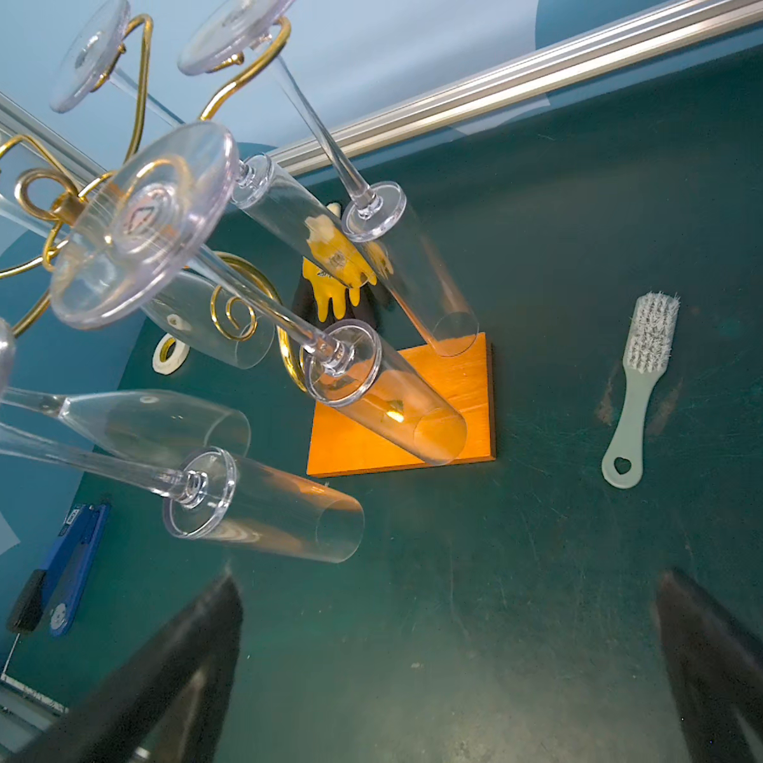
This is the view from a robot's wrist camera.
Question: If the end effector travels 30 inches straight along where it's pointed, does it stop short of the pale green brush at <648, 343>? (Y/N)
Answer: N

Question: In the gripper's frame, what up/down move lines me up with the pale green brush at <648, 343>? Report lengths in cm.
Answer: 7.8 centimetres down

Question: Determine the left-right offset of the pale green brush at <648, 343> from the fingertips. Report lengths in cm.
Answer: 18.8 centimetres to the right

